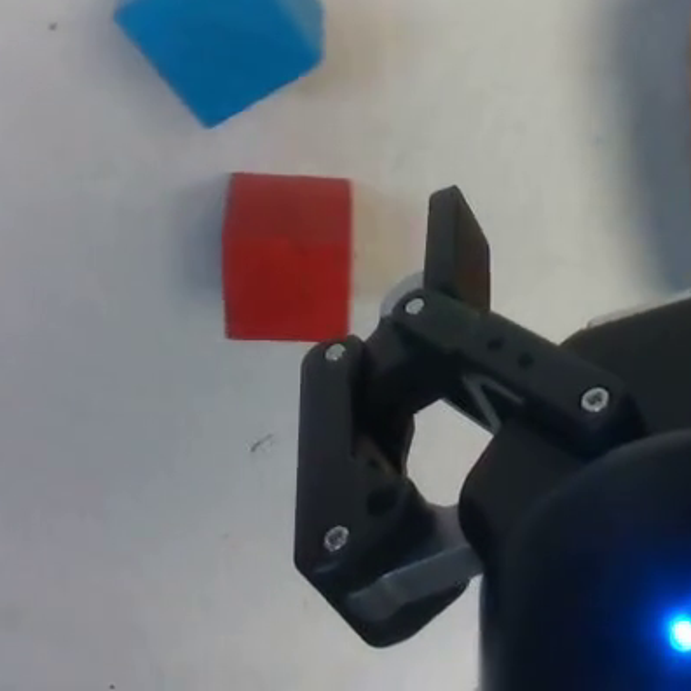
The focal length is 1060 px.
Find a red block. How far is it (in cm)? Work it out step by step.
Position in the image: (287, 227)
Edge pixels: (284, 338), (289, 176)
Size in pixels = √((289 − 284)² + (338 − 176)²) = 162 px
Real size ≈ 6.7 cm
Depth = focal length × real size ÷ size in pixels = 1060 × 6.7 ÷ 162 = 43.8 cm
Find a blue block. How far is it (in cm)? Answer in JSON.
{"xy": [217, 6], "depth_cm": 34.5}
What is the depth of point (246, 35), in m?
0.352
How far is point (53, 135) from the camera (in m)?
0.418
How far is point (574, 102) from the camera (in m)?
0.434
